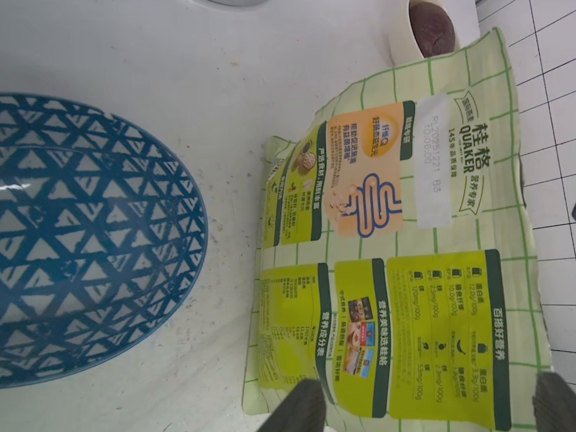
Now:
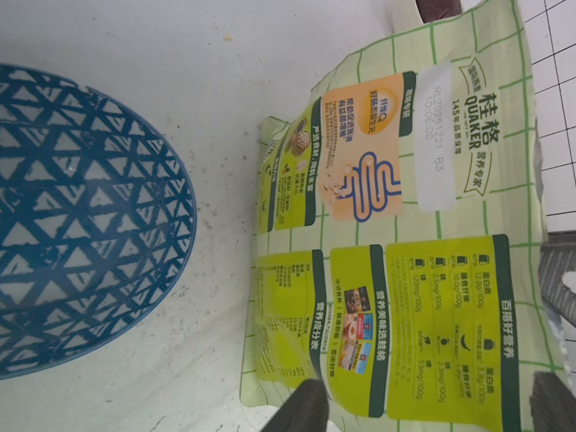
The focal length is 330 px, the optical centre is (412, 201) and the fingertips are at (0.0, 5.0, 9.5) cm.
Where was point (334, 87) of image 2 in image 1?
[339, 112]
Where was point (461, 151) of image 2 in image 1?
[456, 175]
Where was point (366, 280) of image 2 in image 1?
[368, 291]
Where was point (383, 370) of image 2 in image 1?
[385, 373]
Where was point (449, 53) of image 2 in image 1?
[445, 86]
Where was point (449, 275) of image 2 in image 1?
[445, 286]
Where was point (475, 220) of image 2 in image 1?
[469, 237]
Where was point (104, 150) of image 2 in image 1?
[122, 170]
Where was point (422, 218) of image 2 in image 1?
[421, 234]
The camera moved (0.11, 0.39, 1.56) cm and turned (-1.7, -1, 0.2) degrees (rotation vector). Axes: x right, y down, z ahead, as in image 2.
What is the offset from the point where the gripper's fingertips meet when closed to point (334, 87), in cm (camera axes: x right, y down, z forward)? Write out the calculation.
Match in image 1: (339, 112)
Lens distortion: small
With the camera's turn undone = (339, 112) rotated by (1.7, 1, -0.2) degrees = (344, 102)
Parallax in y = 102 - 87 = 15 px
Pixels from centre = 102 - 201 = -99 px
Depth = (focal length · move down - pixels from centre · move ahead) / parallax = (330 · 0.39 - (-99) · 1.56) / 15 = (128.7 - (-154.44)) / 15 = 283.14 / 15 = 18.9 cm
Right of the camera ≈ -4.5 cm
Down from the camera ≈ -6.2 cm
Offset = (right, down, depth) - fingertips = (-4.5, -6.2, 18.9) - (0.0, 5.0, 9.5) = (-4.5, -11.2, 9.4) cm
Between the fingers? no
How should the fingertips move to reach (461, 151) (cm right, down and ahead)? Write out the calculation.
Match in image 1: (456, 175)
Lens distortion: small, but non-square pixels can throw off triangulation
Depth by eye ≈ 14.7 cm
Right of the camera = (x - centre x) · depth / focal length = (461 - 412) · 14.7 / 330 = 2.2 cm
Down from the camera = (y - centre y) · depth / focal length = (151 - 201) · 14.7 / 330 = -2.2 cm
Offset = (right, down, depth) - fingertips = (2.2, -2.2, 14.7) - (0.0, 5.0, 9.5) = (2.2, -7.2, 5.2) cm
Between the fingers? no
